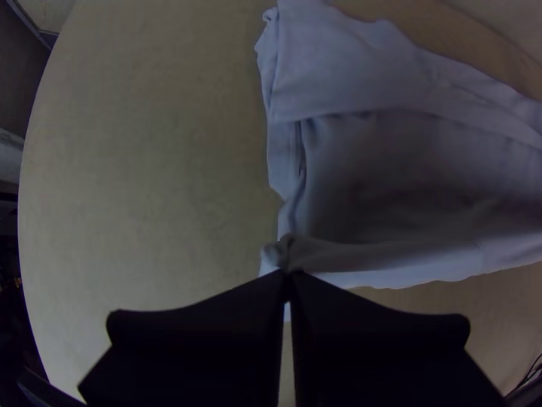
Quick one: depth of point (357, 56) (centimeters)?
22.5
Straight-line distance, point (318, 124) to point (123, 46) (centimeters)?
24.9
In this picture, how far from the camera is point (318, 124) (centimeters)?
22.1
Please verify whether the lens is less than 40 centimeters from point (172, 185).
Yes
